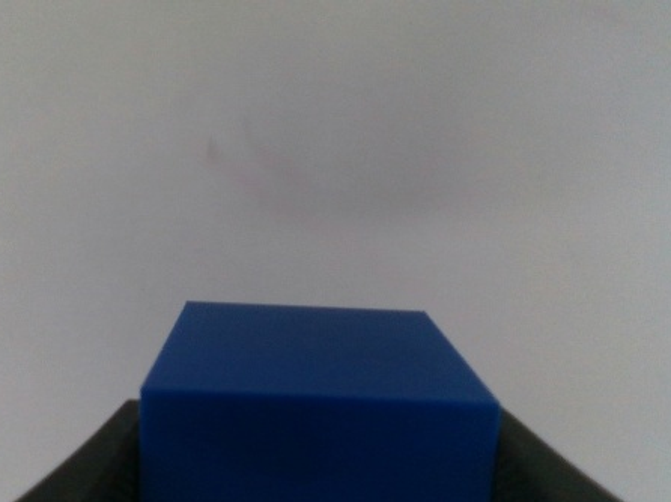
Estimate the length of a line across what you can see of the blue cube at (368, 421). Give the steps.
Physical span ≈ 5.7 cm
Edge pixels: (140, 421), (498, 421)
Span in the image = 498 - 140 = 358 px
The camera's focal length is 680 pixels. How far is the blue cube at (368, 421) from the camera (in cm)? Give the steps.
Depth = focal length × physical span / span in the image = 680 × 5.7 / 358 = 10.8 cm
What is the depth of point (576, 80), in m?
0.224
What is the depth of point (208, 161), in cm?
22.5
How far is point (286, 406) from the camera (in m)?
0.112
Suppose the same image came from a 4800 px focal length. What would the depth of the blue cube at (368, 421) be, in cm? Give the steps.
Depth = focal length × physical span / span in the image = 4800 × 5.7 / 358 = 76.4 cm
